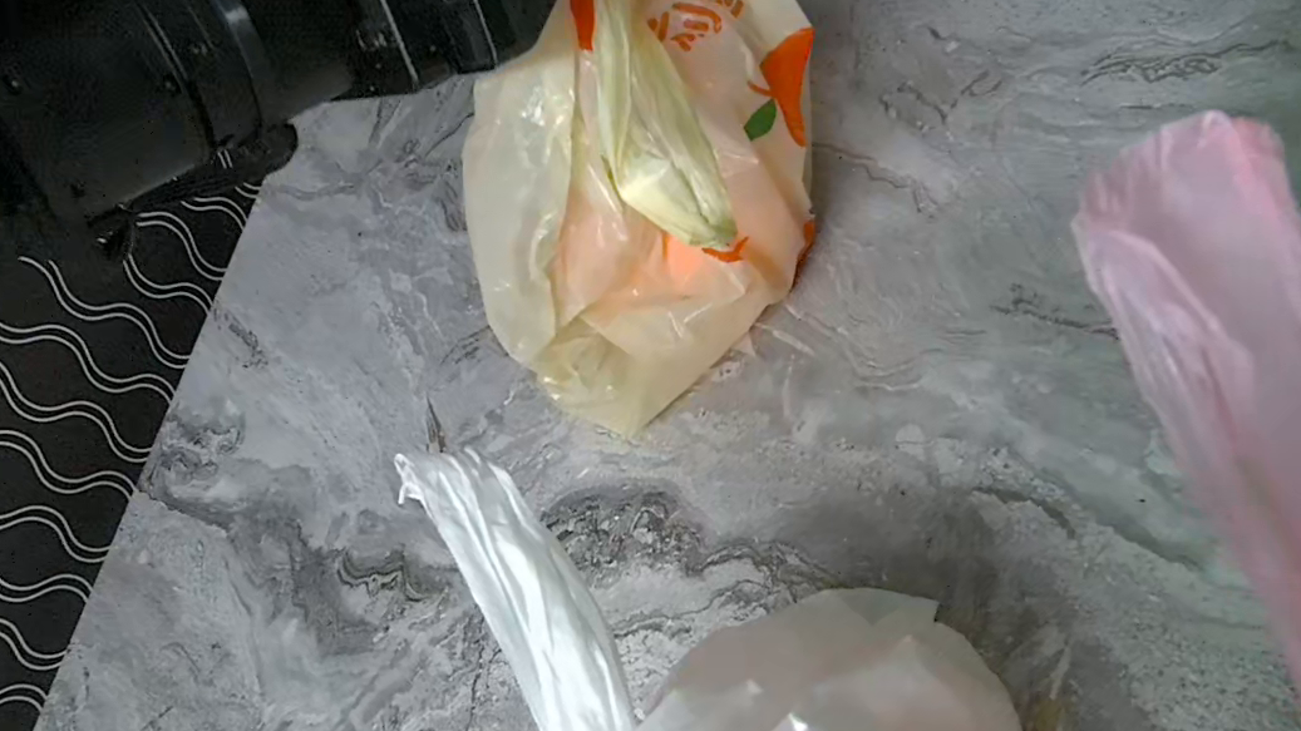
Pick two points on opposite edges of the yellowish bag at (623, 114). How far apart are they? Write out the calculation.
Real size ≈ 14.0 cm
Opposite edges: (476, 92), (804, 142)
Size in the image = √((804 − 476)² + (142 − 92)²) = 332 px
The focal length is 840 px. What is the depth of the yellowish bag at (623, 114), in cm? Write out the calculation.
Depth = focal length × real size ÷ size in the image = 840 × 14.0 ÷ 332 = 35.4 cm
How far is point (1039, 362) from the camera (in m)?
0.35
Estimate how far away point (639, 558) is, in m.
0.41
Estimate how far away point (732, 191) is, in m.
0.36
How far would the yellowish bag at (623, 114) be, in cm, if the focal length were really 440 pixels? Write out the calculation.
Depth = focal length × real size ÷ size in the image = 440 × 14.0 ÷ 332 = 18.6 cm
